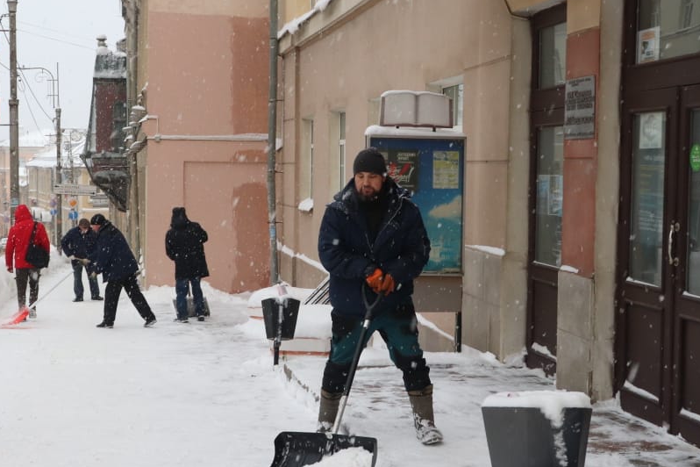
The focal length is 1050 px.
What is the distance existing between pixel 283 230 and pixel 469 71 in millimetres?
10982

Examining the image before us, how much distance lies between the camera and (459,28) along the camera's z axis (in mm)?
10414

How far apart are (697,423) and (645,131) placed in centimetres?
204

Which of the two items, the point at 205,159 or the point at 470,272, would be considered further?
the point at 205,159

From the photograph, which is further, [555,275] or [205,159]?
[205,159]

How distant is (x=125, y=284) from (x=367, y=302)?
8.76 metres

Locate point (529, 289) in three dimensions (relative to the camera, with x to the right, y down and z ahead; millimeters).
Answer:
(1596, 496, 9435)

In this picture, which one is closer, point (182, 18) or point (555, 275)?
point (555, 275)

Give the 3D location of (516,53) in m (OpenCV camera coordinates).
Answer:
(1.46, -1.58, 9.34)

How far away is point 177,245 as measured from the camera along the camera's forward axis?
1497 cm

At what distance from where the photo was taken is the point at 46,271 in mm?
31373

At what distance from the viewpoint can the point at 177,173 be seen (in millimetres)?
21593

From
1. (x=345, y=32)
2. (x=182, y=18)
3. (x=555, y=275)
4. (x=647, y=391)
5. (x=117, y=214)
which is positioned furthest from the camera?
(x=117, y=214)

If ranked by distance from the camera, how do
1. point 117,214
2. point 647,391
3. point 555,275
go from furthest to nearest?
point 117,214 → point 555,275 → point 647,391

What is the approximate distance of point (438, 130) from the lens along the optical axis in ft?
31.9

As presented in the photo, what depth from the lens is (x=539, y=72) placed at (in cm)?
928

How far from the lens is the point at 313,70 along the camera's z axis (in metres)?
17.8

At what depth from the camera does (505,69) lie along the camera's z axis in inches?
369

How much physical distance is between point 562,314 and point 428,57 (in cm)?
428

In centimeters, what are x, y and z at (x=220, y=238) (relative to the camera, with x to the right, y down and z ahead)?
(-269, 10, 2166)

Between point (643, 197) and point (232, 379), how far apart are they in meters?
4.14

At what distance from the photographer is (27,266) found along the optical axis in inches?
623

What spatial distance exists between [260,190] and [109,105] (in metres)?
19.2
